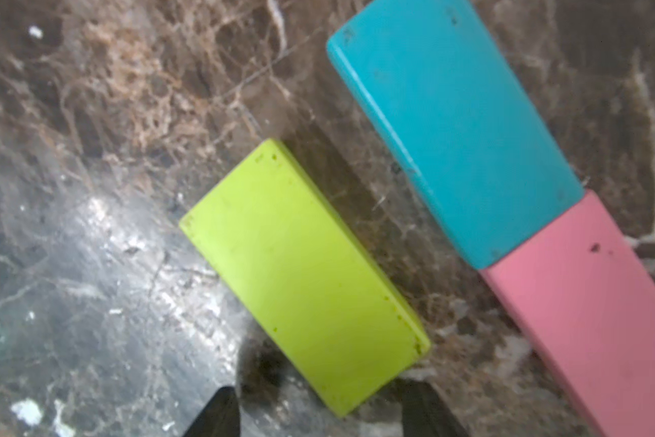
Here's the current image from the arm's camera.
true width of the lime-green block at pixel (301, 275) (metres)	0.03
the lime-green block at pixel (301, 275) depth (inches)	3
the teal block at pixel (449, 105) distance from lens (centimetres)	8
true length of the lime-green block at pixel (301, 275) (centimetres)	6
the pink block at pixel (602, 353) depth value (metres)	0.08
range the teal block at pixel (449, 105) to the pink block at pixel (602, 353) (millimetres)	67
